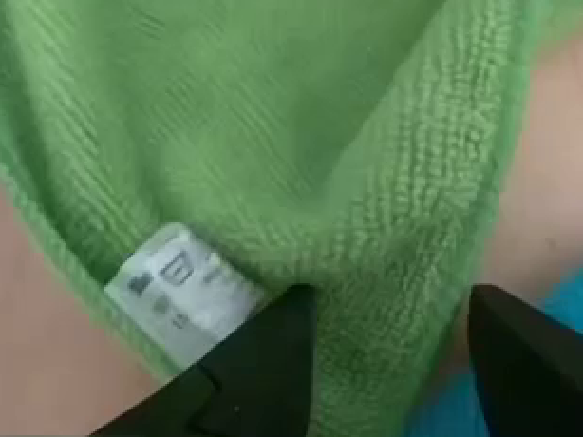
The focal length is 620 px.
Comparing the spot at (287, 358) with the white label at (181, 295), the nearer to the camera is the spot at (287, 358).
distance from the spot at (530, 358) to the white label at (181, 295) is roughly 5.5 centimetres
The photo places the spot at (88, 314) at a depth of 10.9 centimetres.
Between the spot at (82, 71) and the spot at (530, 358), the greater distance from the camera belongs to the spot at (82, 71).
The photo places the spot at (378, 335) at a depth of 10.5 centimetres.
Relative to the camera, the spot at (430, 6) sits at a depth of 11.6 centimetres.
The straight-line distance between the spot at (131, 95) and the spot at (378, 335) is 6.1 centimetres.
